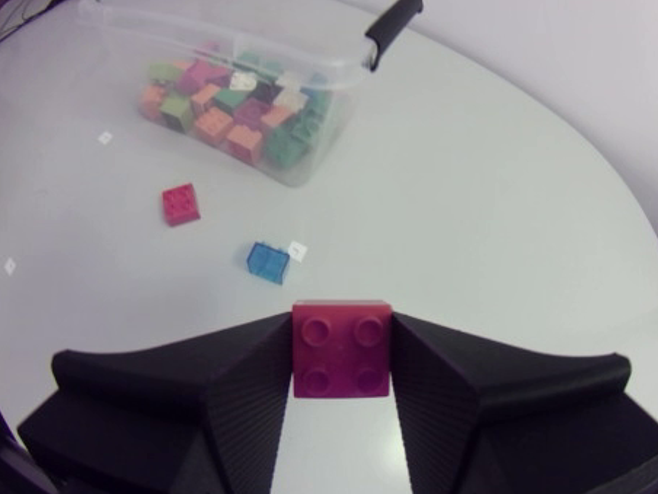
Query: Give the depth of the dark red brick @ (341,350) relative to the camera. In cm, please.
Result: 9.6 cm.
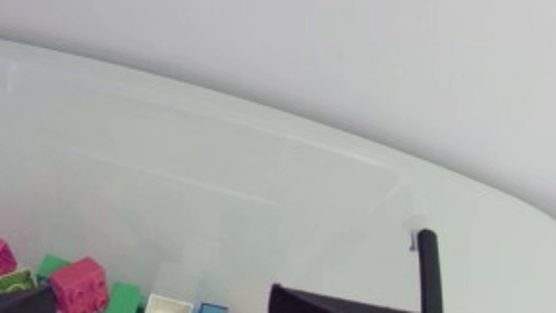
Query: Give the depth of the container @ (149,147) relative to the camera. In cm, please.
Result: 21.0 cm.
